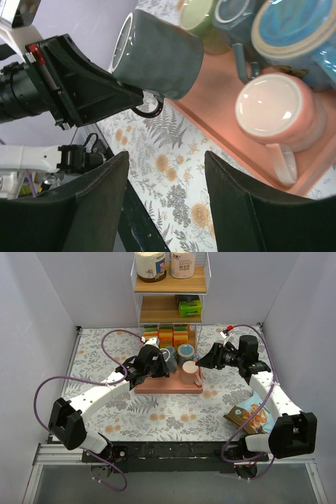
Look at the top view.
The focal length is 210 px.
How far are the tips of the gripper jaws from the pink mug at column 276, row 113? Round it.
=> 0.14 m
